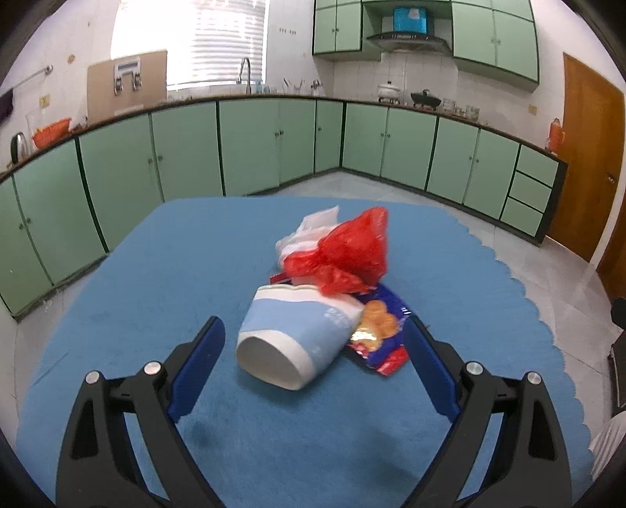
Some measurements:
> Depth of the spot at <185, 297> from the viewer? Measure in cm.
About 21 cm
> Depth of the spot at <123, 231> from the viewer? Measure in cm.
About 106 cm
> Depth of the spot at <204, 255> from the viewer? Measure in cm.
About 27 cm
